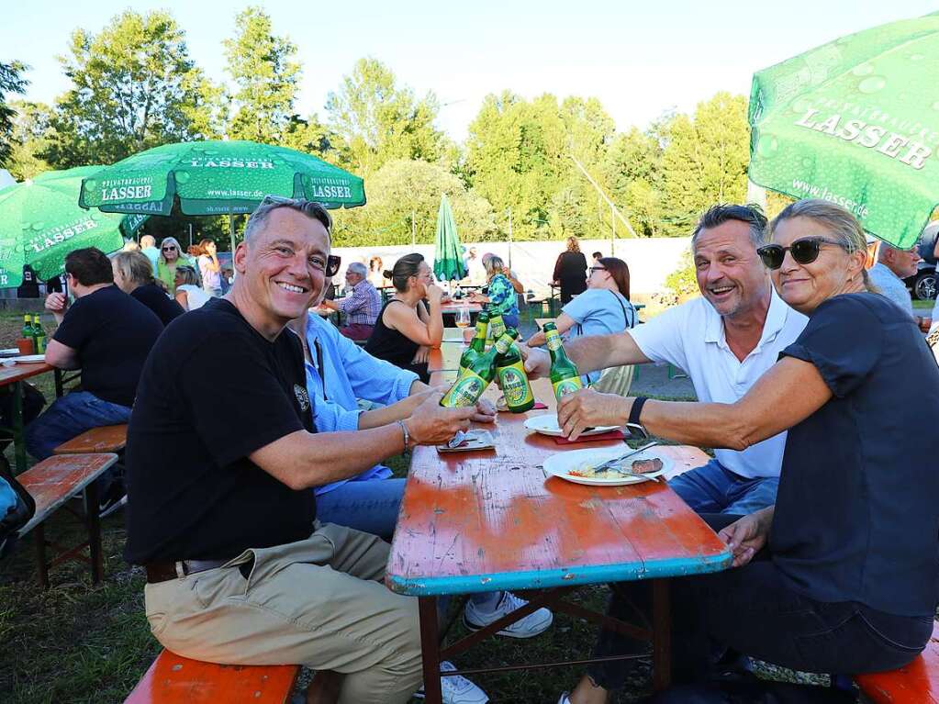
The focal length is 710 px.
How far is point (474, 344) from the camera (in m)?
2.596
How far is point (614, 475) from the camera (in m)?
2.109
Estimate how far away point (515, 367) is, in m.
2.852
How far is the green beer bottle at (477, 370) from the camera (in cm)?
247.9
